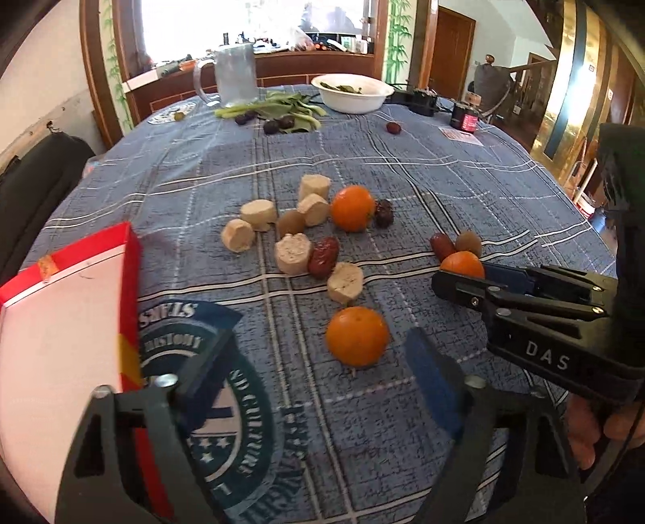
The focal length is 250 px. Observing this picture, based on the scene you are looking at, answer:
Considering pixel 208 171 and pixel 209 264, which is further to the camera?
pixel 208 171

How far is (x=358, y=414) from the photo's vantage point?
0.112 meters

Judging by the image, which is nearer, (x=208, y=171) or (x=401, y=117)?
(x=208, y=171)

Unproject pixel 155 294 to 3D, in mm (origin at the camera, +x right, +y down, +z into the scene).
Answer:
(-121, 21, 153)

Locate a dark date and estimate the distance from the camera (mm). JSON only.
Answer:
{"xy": [384, 213], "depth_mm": 191}

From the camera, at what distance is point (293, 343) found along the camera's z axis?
0.137m

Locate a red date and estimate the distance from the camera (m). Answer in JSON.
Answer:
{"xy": [323, 256], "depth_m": 0.158}

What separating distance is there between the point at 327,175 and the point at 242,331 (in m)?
0.176

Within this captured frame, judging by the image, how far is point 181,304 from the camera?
15.0 centimetres

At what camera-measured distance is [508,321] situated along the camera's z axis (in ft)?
0.237

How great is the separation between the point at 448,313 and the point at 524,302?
2.73 inches

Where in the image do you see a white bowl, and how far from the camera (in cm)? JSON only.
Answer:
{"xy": [353, 101], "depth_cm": 34.6}

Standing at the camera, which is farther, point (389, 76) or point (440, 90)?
point (440, 90)

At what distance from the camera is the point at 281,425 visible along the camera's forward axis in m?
0.108

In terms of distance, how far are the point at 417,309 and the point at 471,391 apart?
92 millimetres

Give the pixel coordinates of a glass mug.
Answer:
(236, 73)

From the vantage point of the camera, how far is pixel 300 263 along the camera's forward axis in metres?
0.157

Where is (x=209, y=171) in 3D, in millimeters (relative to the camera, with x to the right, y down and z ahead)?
(-128, -110, 253)

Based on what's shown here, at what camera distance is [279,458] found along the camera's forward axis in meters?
0.096

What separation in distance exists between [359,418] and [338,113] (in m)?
0.449

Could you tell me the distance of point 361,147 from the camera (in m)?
0.290
